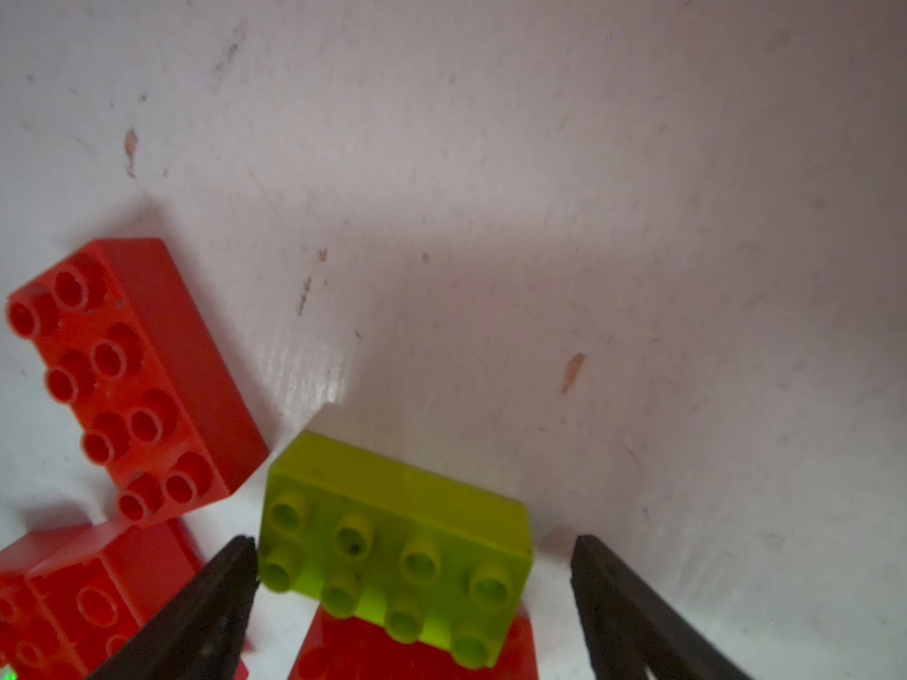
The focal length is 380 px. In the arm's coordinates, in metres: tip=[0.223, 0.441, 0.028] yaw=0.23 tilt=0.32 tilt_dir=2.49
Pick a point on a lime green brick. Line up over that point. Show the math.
Lime green brick: at (384, 539)
Spot straight below the gripper: (408, 555)
Offset right in the picture ≈ -0.004 m
Offset up in the picture ≈ 0.008 m
Picture right, in the arm's axes = (cos(yaw), sin(yaw)) = (cos(0.23), sin(0.23)) = (0.974, 0.228)
Picture up, in the arm's axes = (-sin(yaw), cos(yaw)) = (-0.228, 0.974)
Move = offset right × picture right + offset up × picture up = -0.004 × (0.974, 0.228) + 0.008 × (-0.228, 0.974) = (-0.006, 0.007) m
New position = tip + move = (0.223, 0.441) + (-0.006, 0.007) = (0.217, 0.448) m
Length of the move = √((-0.006)² + 0.007²) = 0.009 m
Lined up before the move (within 0.02 m)? 0.009 < 0.02, so yes
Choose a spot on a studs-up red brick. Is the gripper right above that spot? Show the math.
Studs-up red brick: at (109, 317)
Spot straight below the gripper: (408, 555)
Offset right in the picture ≈ -0.069 m
Offset up in the picture ≈ 0.055 m
Picture right, in the arm's axes = (cos(yaw), sin(yaw)) = (cos(0.23), sin(0.23)) = (0.974, 0.228)
Picture up, in the arm's axes = (-sin(yaw), cos(yaw)) = (-0.228, 0.974)
Move = offset right × picture right + offset up × picture up = -0.069 × (0.974, 0.228) + 0.055 × (-0.228, 0.974) = (-0.080, 0.038) m
New position = tip + move = (0.223, 0.441) + (-0.080, 0.038) = (0.143, 0.479) m
Length of the move = √((-0.080)² + 0.038²) = 0.089 m
Lined up (within 0.02 m)? 0.089 ≥ 0.02, so no
